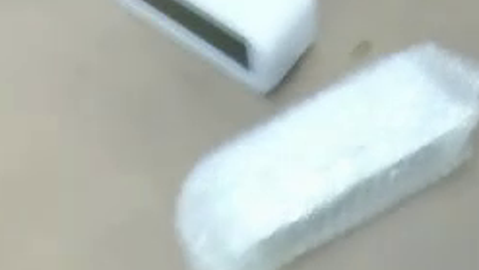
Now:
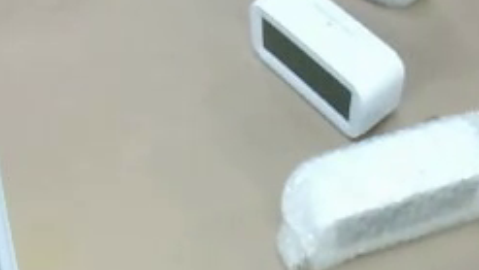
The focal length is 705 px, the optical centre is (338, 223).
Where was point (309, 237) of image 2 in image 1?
[225, 267]
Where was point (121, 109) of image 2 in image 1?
out of view
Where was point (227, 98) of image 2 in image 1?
[94, 68]
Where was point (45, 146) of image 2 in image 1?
out of view
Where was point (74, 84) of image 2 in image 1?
out of view
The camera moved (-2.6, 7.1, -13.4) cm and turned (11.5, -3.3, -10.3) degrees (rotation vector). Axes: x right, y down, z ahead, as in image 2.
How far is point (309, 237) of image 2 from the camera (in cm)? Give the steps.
Same point in image 1: (225, 267)
Lens distortion: small
Corrected for the turn = (225, 267) rotated by (-11.5, 3.3, 10.3) degrees = (244, 393)
Parallax in y = 393 - 237 = 156 px
Pixels from centre = 393 - 223 = 170 px
Depth = (focal length × move down - pixels from centre × move ahead) / parallax = (705 × 7.1 - 170 × (-13.4)) / 156 = (5005.5 - (-2278)) / 156 = 7283.5 / 156 = 46.7 cm
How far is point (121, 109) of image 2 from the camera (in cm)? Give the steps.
Same point in image 1: out of view, so can't triangulate
Depth by eye ≈ 58.4 cm
